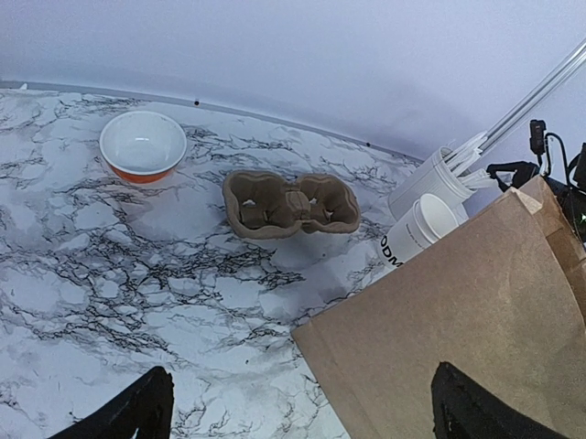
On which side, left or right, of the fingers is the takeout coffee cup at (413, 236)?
Right
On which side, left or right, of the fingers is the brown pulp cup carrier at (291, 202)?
Left
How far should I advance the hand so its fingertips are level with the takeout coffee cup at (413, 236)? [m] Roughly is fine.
~0.33 m
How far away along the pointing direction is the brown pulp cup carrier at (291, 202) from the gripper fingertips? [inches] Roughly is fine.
~13 in
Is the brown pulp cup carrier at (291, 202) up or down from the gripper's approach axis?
Down
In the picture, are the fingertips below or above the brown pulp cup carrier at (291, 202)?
Below
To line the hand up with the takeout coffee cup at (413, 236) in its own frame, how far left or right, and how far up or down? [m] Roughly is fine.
0.17 m right, 0.11 m down
